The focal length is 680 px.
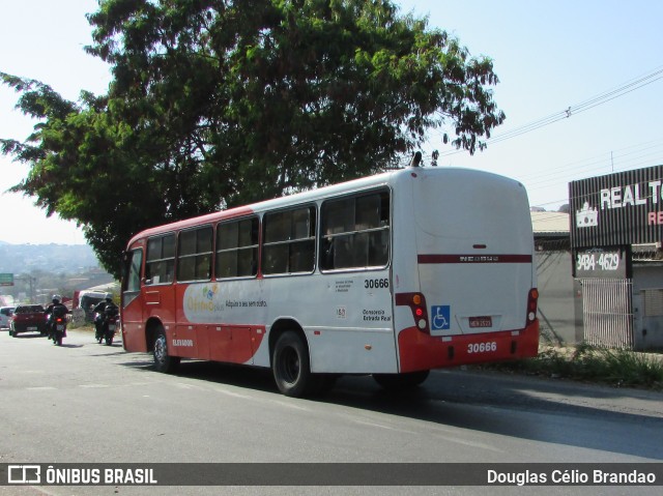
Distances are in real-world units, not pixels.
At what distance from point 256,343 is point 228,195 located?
8.81 m

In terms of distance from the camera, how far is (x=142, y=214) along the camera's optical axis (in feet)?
63.4

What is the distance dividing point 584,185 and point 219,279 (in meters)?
12.9

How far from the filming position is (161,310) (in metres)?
14.1

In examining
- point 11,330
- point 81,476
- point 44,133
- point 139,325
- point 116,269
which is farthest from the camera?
point 11,330

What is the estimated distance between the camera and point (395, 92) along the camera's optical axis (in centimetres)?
1530

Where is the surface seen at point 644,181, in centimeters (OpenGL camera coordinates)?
(846, 179, -1839)

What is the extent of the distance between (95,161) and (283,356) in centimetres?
943

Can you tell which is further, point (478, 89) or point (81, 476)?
point (478, 89)

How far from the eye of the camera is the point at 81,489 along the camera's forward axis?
576 centimetres

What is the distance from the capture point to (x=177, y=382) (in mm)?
12406

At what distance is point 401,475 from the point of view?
585 centimetres

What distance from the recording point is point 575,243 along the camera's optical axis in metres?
20.4

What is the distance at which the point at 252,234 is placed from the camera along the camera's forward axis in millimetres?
11164

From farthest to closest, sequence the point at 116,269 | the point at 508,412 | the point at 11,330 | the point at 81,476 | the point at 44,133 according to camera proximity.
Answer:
the point at 11,330
the point at 116,269
the point at 44,133
the point at 508,412
the point at 81,476

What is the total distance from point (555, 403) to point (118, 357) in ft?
40.2

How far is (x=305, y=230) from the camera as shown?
994 centimetres

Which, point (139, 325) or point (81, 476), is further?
point (139, 325)

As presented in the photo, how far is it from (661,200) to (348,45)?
9149 mm

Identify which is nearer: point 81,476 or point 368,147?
point 81,476

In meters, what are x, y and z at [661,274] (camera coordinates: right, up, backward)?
(9.08, -0.74, -18.73)

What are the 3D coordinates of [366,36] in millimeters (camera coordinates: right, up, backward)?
(845, 5146, -16578)

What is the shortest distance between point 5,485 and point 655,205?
1705cm
